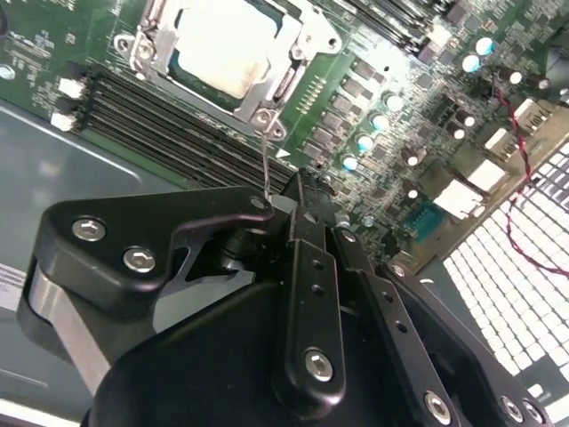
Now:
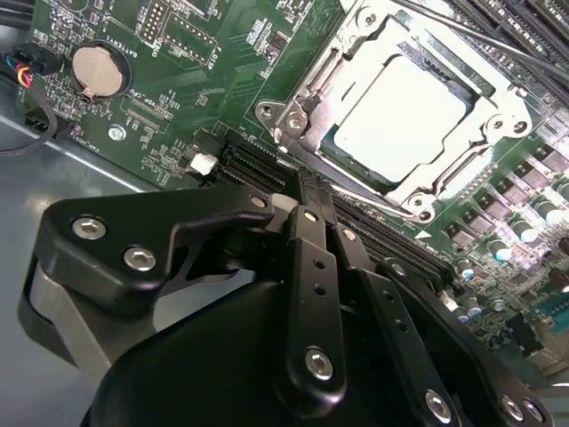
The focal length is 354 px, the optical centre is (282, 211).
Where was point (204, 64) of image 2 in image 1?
[65, 5]
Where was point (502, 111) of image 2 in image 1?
[308, 27]
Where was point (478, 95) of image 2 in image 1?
[283, 13]
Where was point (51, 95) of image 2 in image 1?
out of view
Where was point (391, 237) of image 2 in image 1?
[256, 158]
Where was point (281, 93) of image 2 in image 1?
[132, 27]
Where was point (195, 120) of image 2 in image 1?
[69, 57]
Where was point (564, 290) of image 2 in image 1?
[409, 195]
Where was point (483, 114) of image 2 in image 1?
[292, 30]
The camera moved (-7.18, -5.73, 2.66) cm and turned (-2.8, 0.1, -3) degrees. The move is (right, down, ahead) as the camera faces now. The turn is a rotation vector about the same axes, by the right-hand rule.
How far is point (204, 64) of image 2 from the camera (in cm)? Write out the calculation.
Match in image 1: (65, 5)
Lens distortion: small
With the camera's turn undone = (65, 5) rotated by (2.8, -0.1, 3) degrees = (69, -31)
Shift in x = 69 - 204 = -135 px
Pixels from centre = 69 - 282 = -213 px
Depth = (focal length * move right - pixels from centre * move ahead) / shift = (354 * (-7.18) - (-213) * 2.66) / (-135) = (-2541.72 - (-566.58)) / (-135) = -1975.14 / (-135) = 14.6 cm
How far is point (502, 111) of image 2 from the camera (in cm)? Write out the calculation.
Match in image 1: (308, 27)
Lens distortion: small
With the camera's turn undone = (308, 27) rotated by (2.8, -0.1, 3) degrees = (318, 6)
Shift in x = 318 - 502 = -184 px
Pixels from centre = 318 - 282 = 36 px
Depth = (focal length * move right - pixels from centre * move ahead) / shift = (354 * (-7.18) - 36 * 2.66) / (-184) = (-2541.72 - 95.76) / (-184) = -2637.48 / (-184) = 14.3 cm
